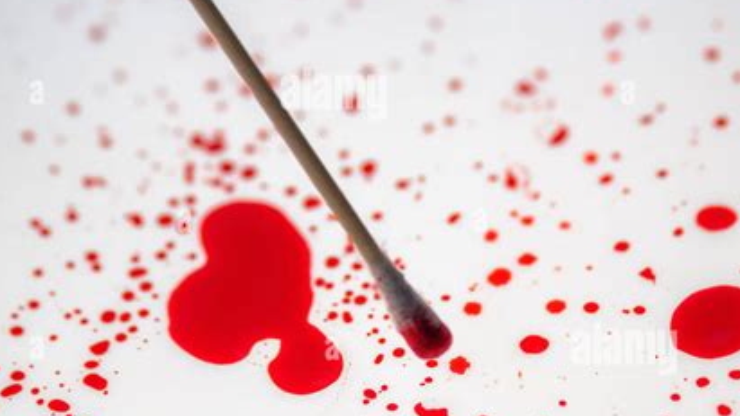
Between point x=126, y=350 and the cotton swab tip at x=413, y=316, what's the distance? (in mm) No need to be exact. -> 49 millimetres
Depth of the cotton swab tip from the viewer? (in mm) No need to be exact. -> 258 millimetres
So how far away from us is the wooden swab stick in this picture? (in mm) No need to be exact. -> 261 millimetres
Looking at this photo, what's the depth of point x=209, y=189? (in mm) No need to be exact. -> 295 millimetres
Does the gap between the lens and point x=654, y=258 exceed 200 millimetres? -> yes
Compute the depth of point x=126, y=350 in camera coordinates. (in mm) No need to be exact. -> 283 millimetres
